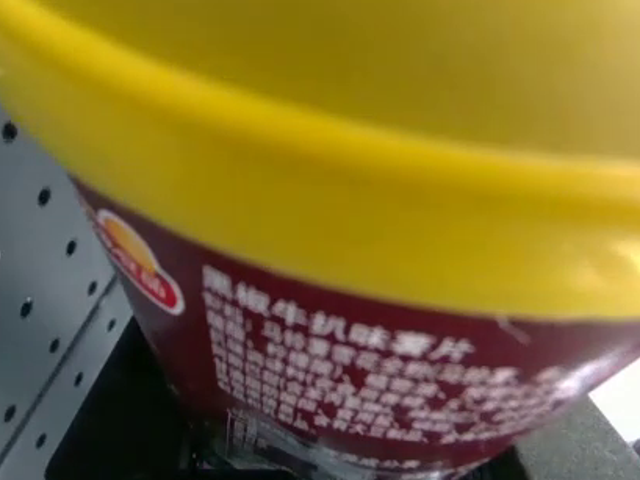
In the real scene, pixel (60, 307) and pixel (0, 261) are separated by 3.4 cm, point to point.
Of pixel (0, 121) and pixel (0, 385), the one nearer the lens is pixel (0, 121).
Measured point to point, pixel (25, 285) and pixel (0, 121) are 4.5 cm apart.
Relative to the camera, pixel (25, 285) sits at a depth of 13.3 cm.
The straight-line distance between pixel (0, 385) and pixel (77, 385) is 4.4 cm.
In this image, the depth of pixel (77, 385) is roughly 17.5 cm.
